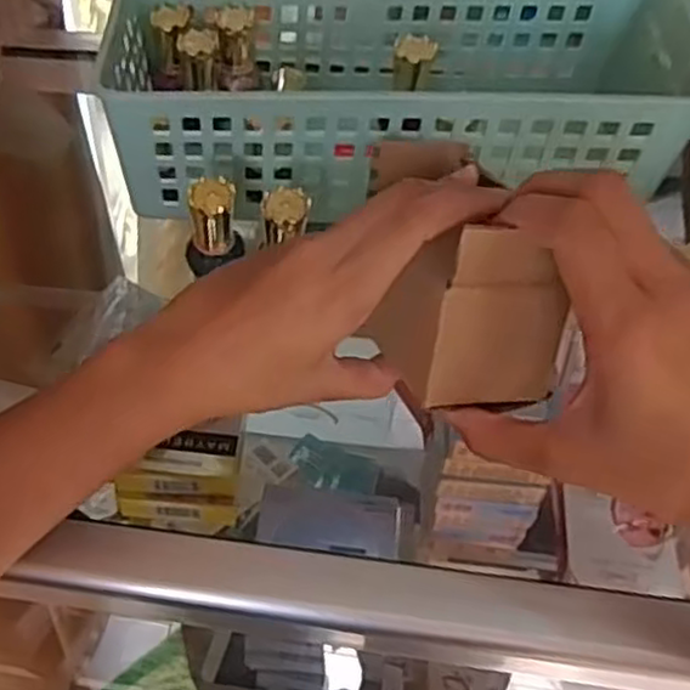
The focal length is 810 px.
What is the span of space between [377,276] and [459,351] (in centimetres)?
4.3

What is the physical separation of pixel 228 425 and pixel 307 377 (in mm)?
225

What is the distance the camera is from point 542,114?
404mm

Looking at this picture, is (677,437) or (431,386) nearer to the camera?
(677,437)

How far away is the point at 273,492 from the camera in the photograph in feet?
1.571

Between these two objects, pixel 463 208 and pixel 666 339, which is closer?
pixel 666 339

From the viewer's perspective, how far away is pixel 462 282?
0.304 meters

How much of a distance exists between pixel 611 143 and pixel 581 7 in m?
0.125

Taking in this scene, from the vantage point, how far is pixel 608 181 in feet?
0.957

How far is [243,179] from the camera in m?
0.421

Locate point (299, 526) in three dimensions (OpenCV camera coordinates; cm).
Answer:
(-2.9, 10.7, 46.6)

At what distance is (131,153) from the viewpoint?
40.2cm

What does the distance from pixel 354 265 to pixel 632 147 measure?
181 mm

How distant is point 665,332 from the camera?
278mm

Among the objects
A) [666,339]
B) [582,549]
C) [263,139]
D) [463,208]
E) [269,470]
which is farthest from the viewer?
[269,470]

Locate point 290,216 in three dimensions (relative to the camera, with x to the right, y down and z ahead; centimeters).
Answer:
(-2.7, -5.7, 37.7)

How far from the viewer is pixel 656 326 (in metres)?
0.278

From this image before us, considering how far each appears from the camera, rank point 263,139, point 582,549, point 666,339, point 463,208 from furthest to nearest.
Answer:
1. point 582,549
2. point 263,139
3. point 463,208
4. point 666,339

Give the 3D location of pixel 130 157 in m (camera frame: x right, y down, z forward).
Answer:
(-0.109, -0.093, 0.403)

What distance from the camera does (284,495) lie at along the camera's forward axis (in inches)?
18.78

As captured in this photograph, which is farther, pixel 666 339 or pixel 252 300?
pixel 252 300

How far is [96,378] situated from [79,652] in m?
1.062

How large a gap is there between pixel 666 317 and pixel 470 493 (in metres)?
0.261
